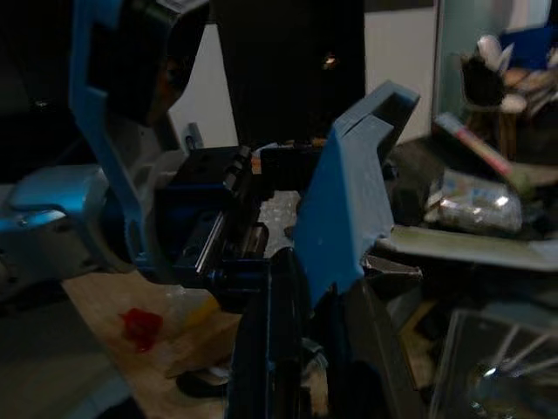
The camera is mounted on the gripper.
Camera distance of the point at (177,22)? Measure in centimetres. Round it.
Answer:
12 cm
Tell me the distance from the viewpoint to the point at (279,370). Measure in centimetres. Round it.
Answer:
7 cm
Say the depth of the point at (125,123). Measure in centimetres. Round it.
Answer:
14 cm
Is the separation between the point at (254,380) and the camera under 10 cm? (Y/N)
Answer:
Y
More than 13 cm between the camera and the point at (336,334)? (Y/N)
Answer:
N
